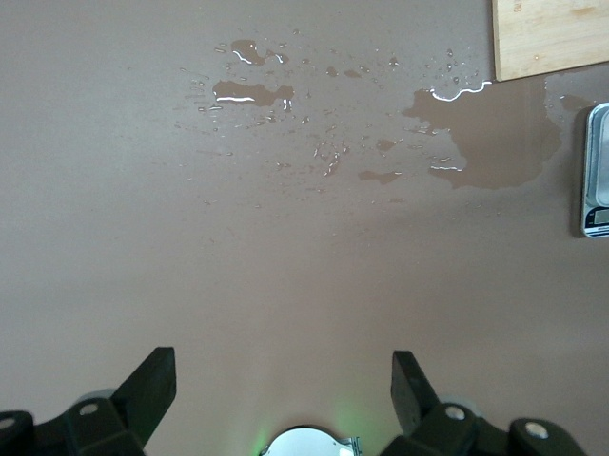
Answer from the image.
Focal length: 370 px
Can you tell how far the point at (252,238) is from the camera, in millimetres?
598 millimetres
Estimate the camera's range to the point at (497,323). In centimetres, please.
63.5 centimetres
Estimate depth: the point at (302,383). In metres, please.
0.669 metres
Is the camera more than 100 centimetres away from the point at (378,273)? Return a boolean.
false
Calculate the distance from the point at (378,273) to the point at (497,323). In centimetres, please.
23.1 centimetres
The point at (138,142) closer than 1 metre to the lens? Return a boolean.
true
